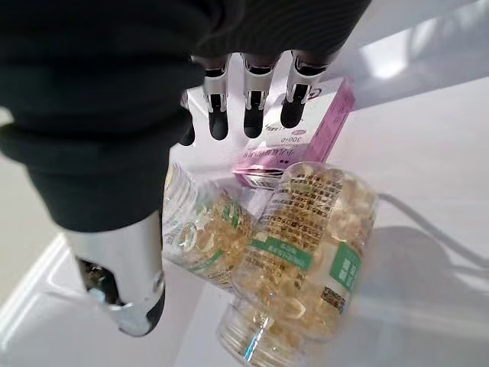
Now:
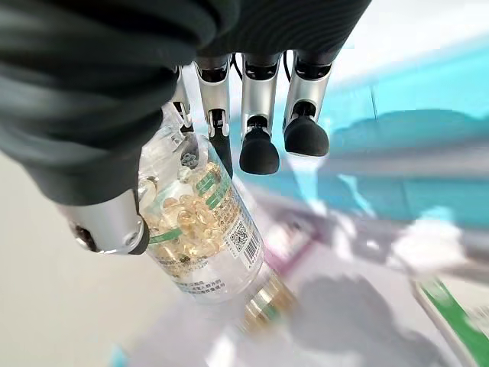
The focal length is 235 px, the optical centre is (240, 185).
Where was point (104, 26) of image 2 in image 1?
on the gripper
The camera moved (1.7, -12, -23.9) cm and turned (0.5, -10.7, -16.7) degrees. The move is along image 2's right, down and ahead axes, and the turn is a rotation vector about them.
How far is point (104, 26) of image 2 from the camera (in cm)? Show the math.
Same point in image 1: it moves with the camera, so can't triangulate
Depth: about 3.2 cm
